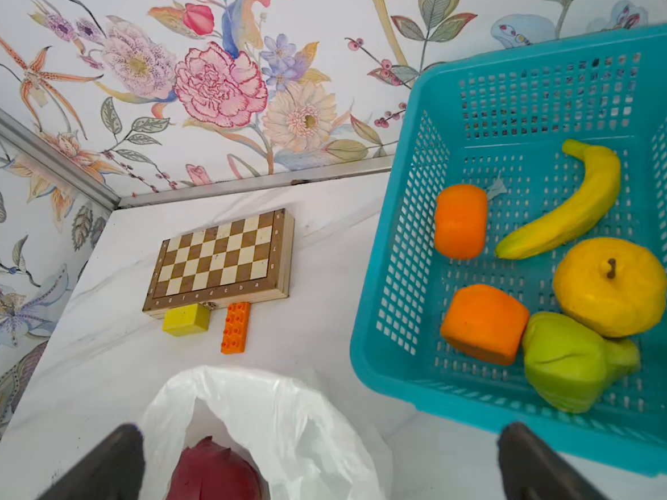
(1) Which way, right or left, should the curved yellow banana be pushed, as seen from the camera, to bring it to the middle of the picture?
Solution: Left.
(2) If the wrist camera were rolled a full turn about its viewing axis before the shot, which side of the dragon fruit @ <214, 495> would the curved yellow banana appear on, left or right?
Solution: Right.
(3) A list of the two items meant to run from right to left was accidentally written left to right. Which item heads that mistaken list, the dragon fruit @ <214, 495> or the green fruit @ <575, 363>?
Solution: The dragon fruit.
(4) Would a line sliding down from the top of the photo reach the dragon fruit @ <214, 495> before the curved yellow banana?
Solution: No.
